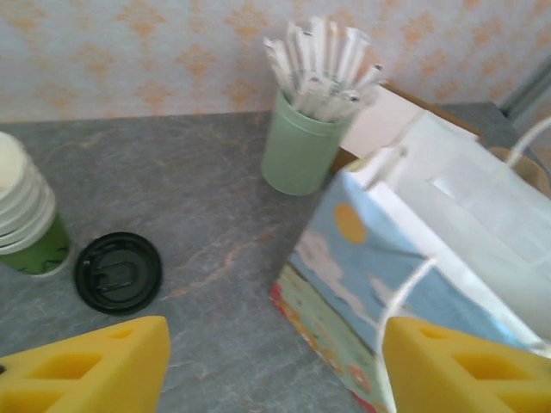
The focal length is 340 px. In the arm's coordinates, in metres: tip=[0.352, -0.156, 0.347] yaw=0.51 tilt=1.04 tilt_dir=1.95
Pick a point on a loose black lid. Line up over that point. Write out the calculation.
Loose black lid: at (117, 271)
Spot straight below the gripper: (215, 402)
Error right in the picture ≈ -0.122 m
Error up in the picture ≈ 0.126 m
Picture right, in the arm's axes = (cos(yaw), sin(yaw)) = (cos(0.51), sin(0.51)) = (0.873, 0.488)
Picture up, in the arm's axes = (-sin(yaw), cos(yaw)) = (-0.488, 0.873)
Move = error right × picture right + error up × picture up = -0.122 × (0.873, 0.488) + 0.126 × (-0.488, 0.873) = (-0.168, 0.050) m
Target = tip + move = (0.352, -0.156) + (-0.168, 0.050) = (0.184, -0.106) m
Distance to move = √((-0.168)² + 0.050²) = 0.175 m
Lined up before the move (within 0.02 m)? 0.175 ≥ 0.02, so no
